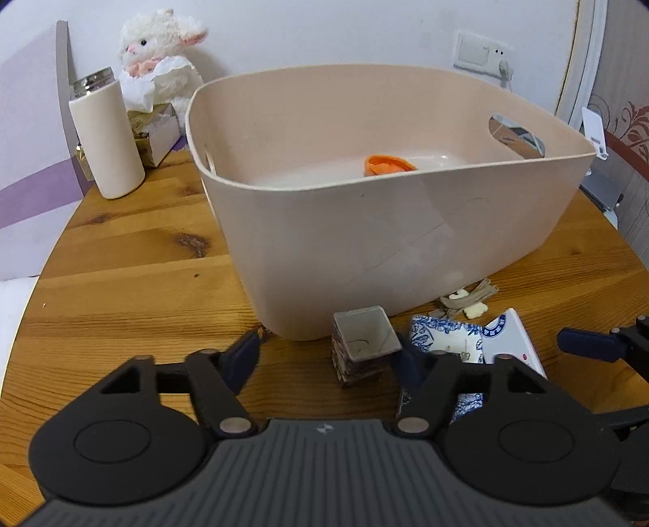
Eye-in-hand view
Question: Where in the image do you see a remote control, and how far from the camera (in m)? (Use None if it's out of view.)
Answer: None

Question: What's nearer the camera in this picture, point x=328, y=97 or point x=577, y=186?
Answer: Of point x=577, y=186 and point x=328, y=97, the one nearer the lens is point x=577, y=186.

Question: Depth to point x=222, y=283, please.
Answer: From the lens, point x=222, y=283 is about 0.211m away.

Question: Where in the image do you see a cream tumbler, and how far from the camera (in m)? (Use None if it's out of view.)
Answer: x=108, y=138, 0.243m

Question: How far from the camera would you say the small square patterned box @ x=363, y=344 is? (Use None if it's out of view.)
Answer: The small square patterned box @ x=363, y=344 lies at roughly 0.123m from the camera.

Question: Find a beige plastic bin. Give the pixel, then the depth in m. (Use None if it's out of view.)
Answer: x=405, y=226, 0.115m

Question: Give a pixel on a white plush lamb, and its distance along the optical axis in m. (Use None if it's out of view.)
Answer: x=160, y=57, 0.326m

